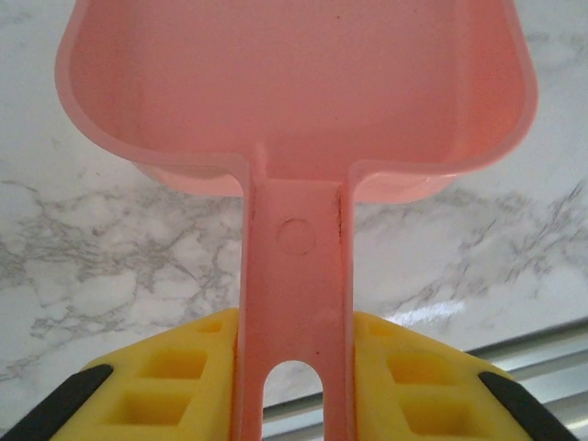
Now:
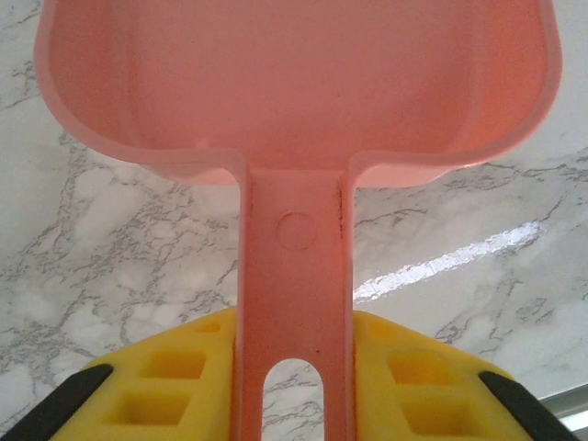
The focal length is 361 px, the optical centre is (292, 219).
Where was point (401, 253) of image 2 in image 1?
[405, 234]
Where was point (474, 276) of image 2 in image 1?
[445, 257]
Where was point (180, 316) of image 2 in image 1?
hidden
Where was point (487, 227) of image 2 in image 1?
[455, 228]
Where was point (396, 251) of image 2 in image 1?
[402, 233]
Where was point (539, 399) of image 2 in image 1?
[476, 346]
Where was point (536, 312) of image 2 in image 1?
[478, 287]
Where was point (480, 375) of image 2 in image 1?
on the gripper
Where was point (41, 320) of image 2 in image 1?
[157, 239]
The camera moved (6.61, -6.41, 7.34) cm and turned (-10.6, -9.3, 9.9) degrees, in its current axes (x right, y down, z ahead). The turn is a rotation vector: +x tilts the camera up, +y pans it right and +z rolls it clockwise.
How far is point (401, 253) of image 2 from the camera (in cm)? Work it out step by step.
Match in image 1: (405, 234)
Lens distortion: small
Without the rotation = (405, 234) rotated by (10.6, 9.3, -9.9) degrees = (471, 139)
Shift in y = 139 - 253 = -114 px
Pixels from centre = 139 - 219 = -80 px
Depth = (focal length · move down - pixels from centre · move ahead) / shift = (361 · (-6.41) - (-80) · 7.34) / (-114) = (-2314.01 - (-587.2)) / (-114) = -1726.81 / (-114) = 15.1 cm
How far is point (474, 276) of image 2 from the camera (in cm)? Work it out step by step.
Match in image 1: (445, 257)
Lens distortion: small
Without the rotation = (445, 257) rotated by (10.6, 9.3, -9.9) degrees = (520, 156)
Shift in y = 156 - 276 = -120 px
Pixels from centre = 156 - 219 = -63 px
Depth = (focal length · move down - pixels from centre · move ahead) / shift = (361 · (-6.41) - (-63) · 7.34) / (-120) = (-2314.01 - (-462.42)) / (-120) = -1851.59 / (-120) = 15.4 cm
